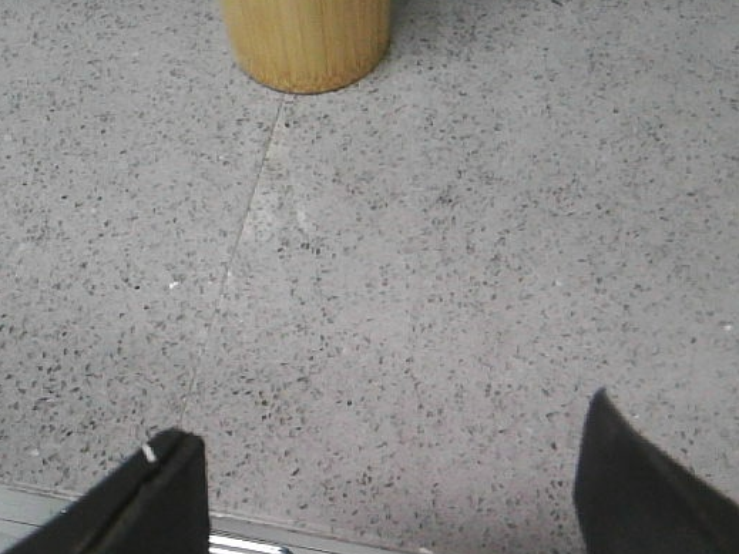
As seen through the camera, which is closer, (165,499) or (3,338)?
(165,499)

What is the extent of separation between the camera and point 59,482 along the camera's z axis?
0.253 meters

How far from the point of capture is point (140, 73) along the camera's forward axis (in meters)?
0.346

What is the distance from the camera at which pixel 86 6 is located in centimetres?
36.9

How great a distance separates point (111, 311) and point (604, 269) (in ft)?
0.658

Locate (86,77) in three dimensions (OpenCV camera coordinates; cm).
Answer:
(-13.8, -9.7, 34.6)

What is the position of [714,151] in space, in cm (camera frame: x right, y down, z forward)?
(15.3, -5.6, 31.3)

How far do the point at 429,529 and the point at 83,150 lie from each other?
0.739ft

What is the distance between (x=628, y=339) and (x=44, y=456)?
0.223 metres

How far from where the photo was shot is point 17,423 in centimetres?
26.4

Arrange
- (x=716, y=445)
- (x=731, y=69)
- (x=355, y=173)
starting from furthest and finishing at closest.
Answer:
(x=731, y=69), (x=355, y=173), (x=716, y=445)

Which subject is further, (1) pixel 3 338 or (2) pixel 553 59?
(2) pixel 553 59

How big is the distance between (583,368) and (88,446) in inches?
7.33

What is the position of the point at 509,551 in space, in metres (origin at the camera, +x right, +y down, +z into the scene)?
(0.047, 0.093, 0.236)

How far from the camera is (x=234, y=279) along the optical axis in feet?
0.951

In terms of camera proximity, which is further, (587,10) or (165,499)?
(587,10)

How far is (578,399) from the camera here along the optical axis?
0.856 feet

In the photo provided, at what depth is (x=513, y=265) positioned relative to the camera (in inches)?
11.37

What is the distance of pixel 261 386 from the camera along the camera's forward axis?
0.878 ft

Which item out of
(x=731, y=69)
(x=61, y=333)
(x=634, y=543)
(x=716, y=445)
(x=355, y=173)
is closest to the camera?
(x=634, y=543)

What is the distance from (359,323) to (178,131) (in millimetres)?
131

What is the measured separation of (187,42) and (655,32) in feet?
0.764

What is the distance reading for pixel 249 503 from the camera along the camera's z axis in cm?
24.7
